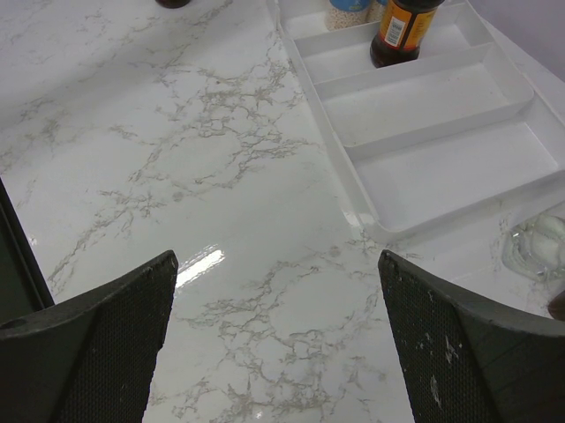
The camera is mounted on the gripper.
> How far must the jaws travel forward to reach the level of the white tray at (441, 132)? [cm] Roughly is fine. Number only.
27
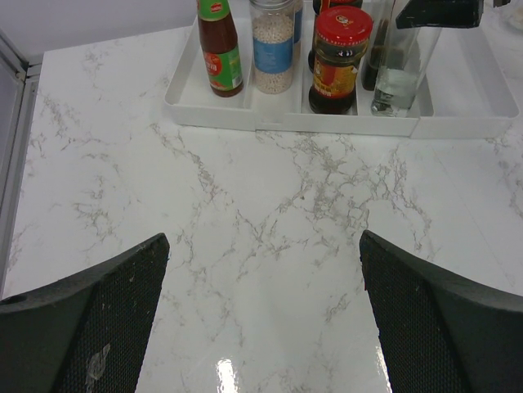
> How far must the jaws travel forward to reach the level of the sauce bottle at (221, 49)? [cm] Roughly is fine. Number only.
35
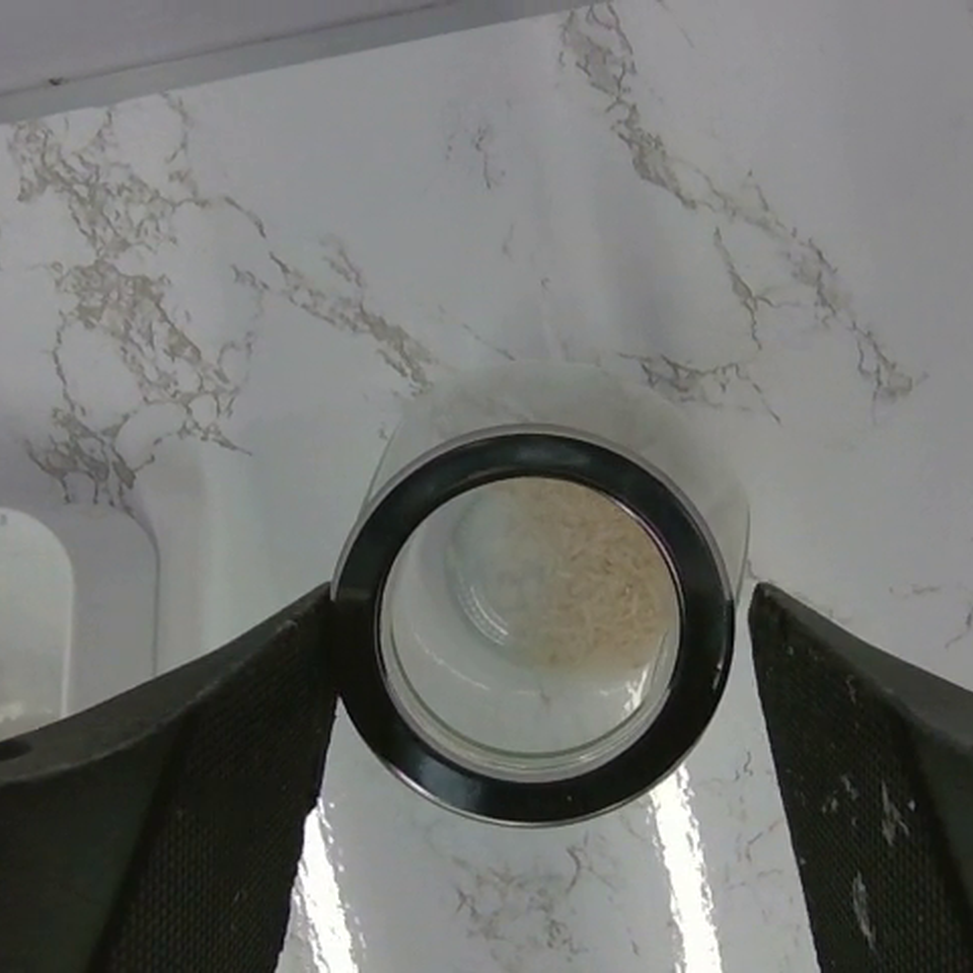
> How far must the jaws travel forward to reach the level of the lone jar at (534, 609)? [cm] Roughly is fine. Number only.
4
